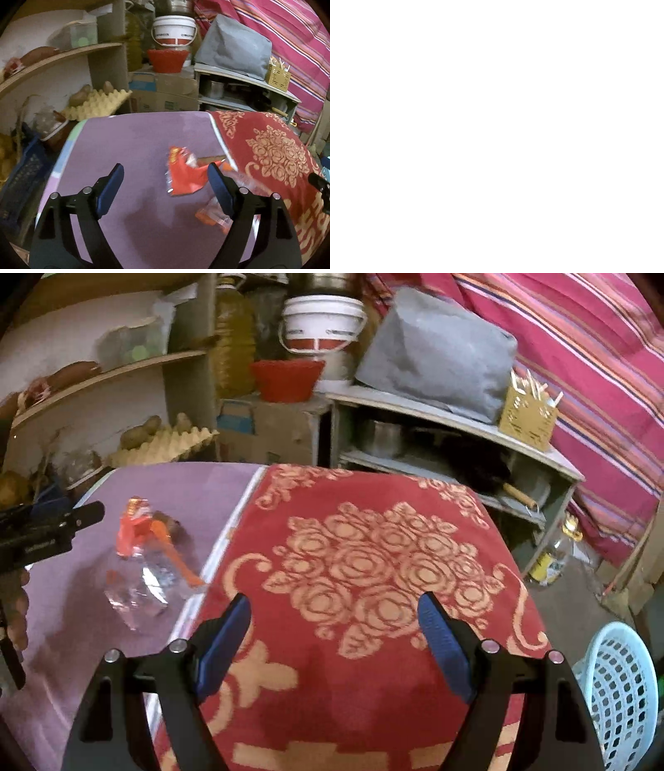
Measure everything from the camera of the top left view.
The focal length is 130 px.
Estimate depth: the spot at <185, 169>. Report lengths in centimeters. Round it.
About 16cm
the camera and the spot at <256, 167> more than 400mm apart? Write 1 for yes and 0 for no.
0
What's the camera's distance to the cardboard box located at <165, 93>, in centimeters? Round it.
About 61cm
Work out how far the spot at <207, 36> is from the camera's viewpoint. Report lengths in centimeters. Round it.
About 63cm
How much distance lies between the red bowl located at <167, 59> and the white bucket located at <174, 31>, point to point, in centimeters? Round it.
About 27cm
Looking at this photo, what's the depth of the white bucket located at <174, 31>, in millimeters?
About 612mm
